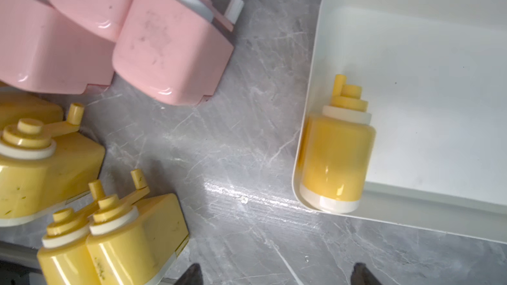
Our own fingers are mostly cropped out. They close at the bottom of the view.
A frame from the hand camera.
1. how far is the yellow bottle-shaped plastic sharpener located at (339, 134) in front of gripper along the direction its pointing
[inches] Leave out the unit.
2.8
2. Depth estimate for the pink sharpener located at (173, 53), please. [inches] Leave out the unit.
5.7
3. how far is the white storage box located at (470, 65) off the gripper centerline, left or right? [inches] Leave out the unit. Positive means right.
+7.2
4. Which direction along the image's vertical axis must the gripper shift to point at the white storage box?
up
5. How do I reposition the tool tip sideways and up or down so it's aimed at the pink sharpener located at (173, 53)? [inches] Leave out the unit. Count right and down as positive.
-2.8, -3.1
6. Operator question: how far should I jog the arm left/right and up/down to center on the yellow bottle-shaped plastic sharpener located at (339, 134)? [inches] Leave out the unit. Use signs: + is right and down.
+1.6, -1.3
